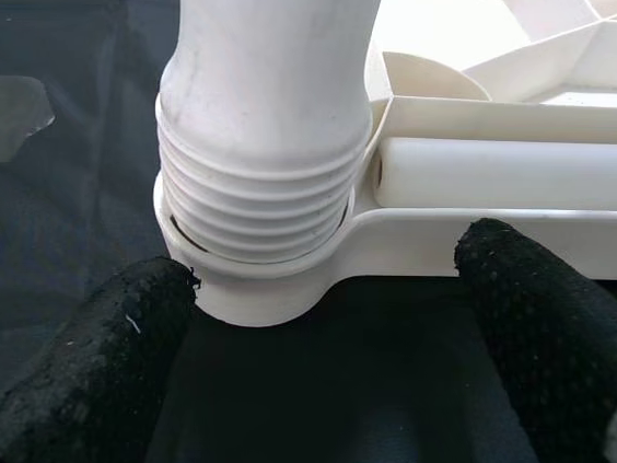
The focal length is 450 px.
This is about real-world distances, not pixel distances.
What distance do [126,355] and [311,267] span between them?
0.06 metres

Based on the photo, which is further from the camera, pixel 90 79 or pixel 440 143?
pixel 90 79

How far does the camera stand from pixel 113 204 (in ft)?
0.52

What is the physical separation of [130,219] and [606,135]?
17.9 centimetres

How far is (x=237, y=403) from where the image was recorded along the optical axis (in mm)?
125

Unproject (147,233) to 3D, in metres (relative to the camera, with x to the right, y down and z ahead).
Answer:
(-0.055, 0.001, 0.153)

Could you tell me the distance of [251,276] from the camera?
0.369ft

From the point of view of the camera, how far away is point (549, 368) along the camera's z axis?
6.8 centimetres

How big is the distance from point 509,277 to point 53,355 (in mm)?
74

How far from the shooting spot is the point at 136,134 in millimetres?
181

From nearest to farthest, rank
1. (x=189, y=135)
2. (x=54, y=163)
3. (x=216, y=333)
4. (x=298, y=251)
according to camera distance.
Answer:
(x=189, y=135) → (x=298, y=251) → (x=216, y=333) → (x=54, y=163)

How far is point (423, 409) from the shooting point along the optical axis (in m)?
0.13

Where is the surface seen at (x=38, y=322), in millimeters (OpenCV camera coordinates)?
(-80, 27, 131)

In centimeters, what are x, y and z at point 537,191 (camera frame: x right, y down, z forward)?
(8.0, -1.4, 15.5)

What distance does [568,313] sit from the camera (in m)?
0.07

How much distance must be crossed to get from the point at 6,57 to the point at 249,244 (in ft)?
0.59

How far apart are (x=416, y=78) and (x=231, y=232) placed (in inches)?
4.26

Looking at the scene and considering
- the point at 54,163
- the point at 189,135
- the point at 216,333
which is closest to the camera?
the point at 189,135

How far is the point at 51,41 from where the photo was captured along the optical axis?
21.3cm

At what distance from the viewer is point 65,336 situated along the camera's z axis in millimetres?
64

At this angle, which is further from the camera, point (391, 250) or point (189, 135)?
point (391, 250)

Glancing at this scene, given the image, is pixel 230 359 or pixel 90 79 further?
pixel 90 79

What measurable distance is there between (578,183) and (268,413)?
13.1cm
